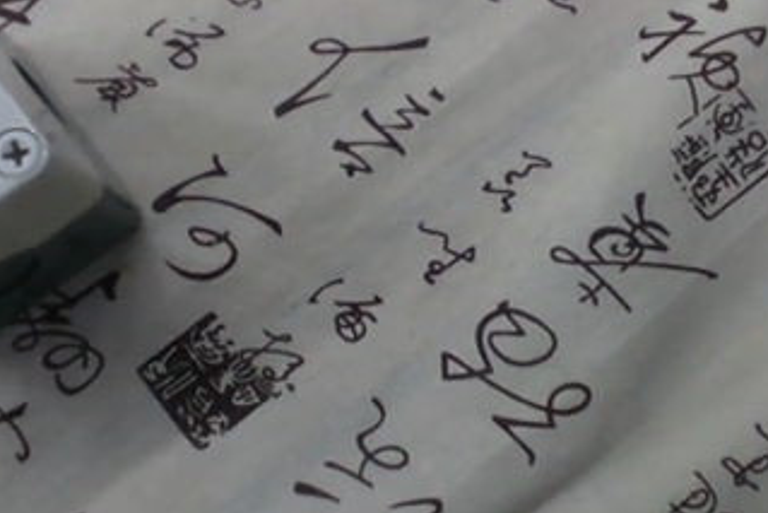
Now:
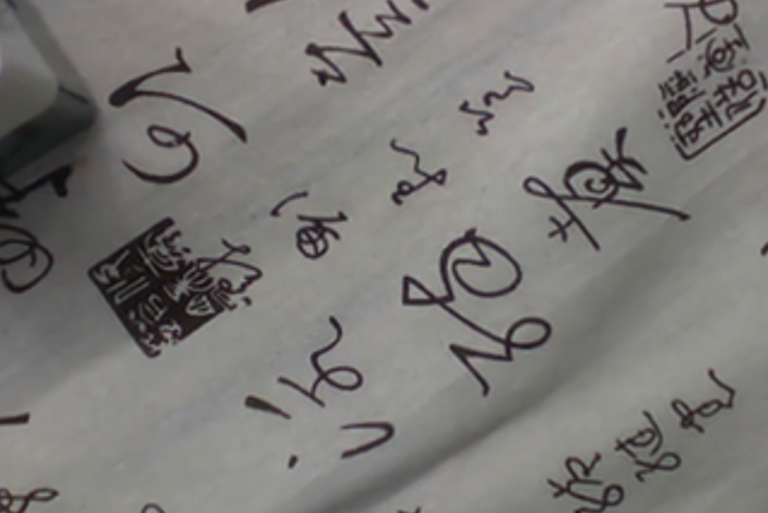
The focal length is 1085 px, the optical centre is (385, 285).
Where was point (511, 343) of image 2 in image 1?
[553, 410]
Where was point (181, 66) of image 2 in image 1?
[218, 170]
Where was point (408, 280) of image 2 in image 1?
[446, 356]
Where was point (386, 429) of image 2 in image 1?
[435, 505]
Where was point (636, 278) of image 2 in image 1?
[671, 338]
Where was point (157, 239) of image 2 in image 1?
[202, 334]
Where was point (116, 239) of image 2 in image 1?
[163, 337]
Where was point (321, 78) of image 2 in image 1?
[349, 170]
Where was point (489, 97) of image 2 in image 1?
[510, 176]
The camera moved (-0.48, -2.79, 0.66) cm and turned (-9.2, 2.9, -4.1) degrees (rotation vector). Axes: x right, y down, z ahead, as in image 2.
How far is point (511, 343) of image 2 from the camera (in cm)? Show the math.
In image 1: (553, 410)
Lens distortion: small
With the camera's turn undone = (553, 410) rotated by (9.2, -2.9, 4.1) degrees = (493, 245)
Shift in y = 245 - 343 = -98 px
Pixels from centre = 245 - 285 = -40 px
Depth = (focal length * move down - pixels from centre * move ahead) / shift = (1085 * (-2.79) - (-40) * 0.66) / (-98) = (-3027.15 - (-26.4)) / (-98) = -3000.75 / (-98) = 30.6 cm
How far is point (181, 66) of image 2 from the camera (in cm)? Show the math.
In image 1: (218, 170)
Lens distortion: small
With the camera's turn undone = (218, 170) rotated by (9.2, -2.9, 4.1) degrees = (170, -27)
Shift in y = -27 - 66 = -93 px
Pixels from centre = -27 - 285 = -312 px
Depth = (focal length * move down - pixels from centre * move ahead) / shift = (1085 * (-2.79) - (-312) * 0.66) / (-93) = (-3027.15 - (-205.92)) / (-93) = -2821.23 / (-93) = 30.3 cm
